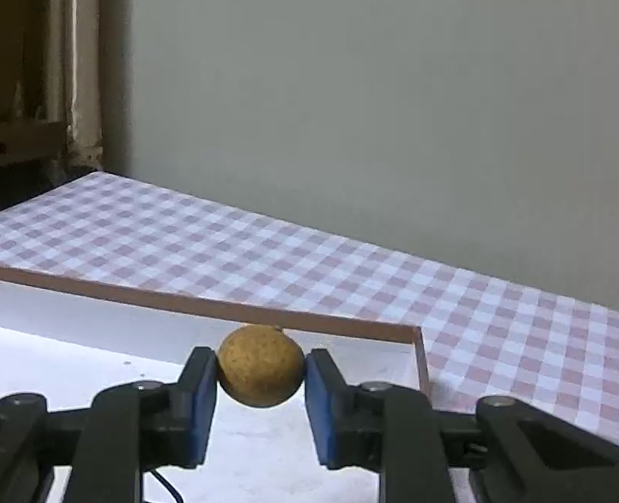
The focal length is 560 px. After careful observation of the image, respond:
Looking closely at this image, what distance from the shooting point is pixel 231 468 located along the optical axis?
247 millimetres

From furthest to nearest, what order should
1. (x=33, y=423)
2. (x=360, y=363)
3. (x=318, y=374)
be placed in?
(x=360, y=363) > (x=318, y=374) > (x=33, y=423)

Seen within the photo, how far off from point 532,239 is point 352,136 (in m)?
0.191

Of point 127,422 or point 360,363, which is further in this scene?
point 360,363

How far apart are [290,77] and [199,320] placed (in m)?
0.314

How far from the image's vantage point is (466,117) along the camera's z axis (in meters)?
0.463

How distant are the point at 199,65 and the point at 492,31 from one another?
31.5 cm

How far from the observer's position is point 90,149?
0.646 meters

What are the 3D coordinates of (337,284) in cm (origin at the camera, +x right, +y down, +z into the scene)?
(2.1, 2.5, 42.9)

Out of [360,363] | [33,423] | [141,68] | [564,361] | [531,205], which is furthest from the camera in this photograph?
[141,68]

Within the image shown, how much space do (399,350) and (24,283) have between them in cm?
22.3

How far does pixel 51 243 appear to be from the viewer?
45.4cm

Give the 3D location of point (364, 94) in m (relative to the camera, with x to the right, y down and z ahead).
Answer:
(0.052, -0.143, 0.501)

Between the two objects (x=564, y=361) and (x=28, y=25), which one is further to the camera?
(x=28, y=25)

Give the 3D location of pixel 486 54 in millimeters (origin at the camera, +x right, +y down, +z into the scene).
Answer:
(151, -163, 435)

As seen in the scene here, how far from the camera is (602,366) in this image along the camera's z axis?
1.112 ft

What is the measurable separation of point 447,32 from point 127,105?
400 millimetres

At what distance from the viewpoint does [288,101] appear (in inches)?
21.34

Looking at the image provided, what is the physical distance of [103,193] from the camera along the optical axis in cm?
57.0

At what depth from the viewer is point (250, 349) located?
13.3 centimetres

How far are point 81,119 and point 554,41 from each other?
527 millimetres

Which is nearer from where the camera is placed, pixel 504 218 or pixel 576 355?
pixel 576 355

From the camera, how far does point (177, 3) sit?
1.861ft
